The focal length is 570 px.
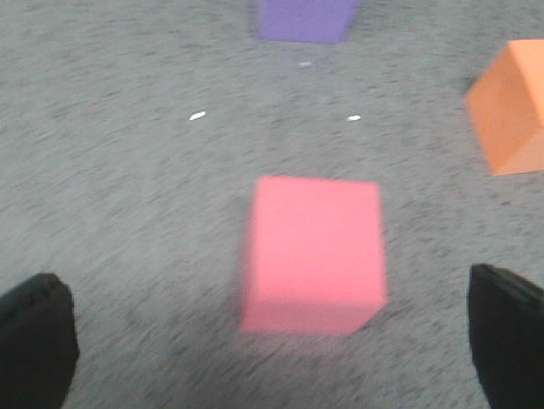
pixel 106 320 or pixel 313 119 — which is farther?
pixel 313 119

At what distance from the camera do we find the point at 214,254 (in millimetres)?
324

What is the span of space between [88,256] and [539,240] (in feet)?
0.873

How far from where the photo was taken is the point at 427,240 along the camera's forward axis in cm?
34.6

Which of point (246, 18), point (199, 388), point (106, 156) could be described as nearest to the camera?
point (199, 388)

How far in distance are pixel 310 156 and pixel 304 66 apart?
2.81 inches

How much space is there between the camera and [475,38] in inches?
16.63

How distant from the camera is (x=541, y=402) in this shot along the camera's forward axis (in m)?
0.082

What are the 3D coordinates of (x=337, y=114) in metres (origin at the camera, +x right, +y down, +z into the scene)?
(0.043, -0.059, 0.376)

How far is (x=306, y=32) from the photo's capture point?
0.390m

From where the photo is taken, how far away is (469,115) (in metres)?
0.390

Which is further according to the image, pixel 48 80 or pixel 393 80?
pixel 393 80

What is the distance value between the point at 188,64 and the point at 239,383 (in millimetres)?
204

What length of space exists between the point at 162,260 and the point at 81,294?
0.045 m

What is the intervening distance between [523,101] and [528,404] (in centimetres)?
28.5

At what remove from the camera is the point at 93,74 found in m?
0.364

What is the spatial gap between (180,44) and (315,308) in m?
0.211

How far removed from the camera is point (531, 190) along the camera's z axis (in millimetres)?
371

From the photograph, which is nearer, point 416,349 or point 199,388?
point 199,388

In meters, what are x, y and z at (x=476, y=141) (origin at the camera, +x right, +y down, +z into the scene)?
(0.135, -0.042, 0.382)

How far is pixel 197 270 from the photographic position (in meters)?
0.319

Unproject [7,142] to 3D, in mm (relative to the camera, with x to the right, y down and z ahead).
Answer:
(-154, -36, 336)

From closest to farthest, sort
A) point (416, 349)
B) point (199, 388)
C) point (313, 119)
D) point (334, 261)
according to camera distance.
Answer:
point (334, 261) < point (199, 388) < point (416, 349) < point (313, 119)
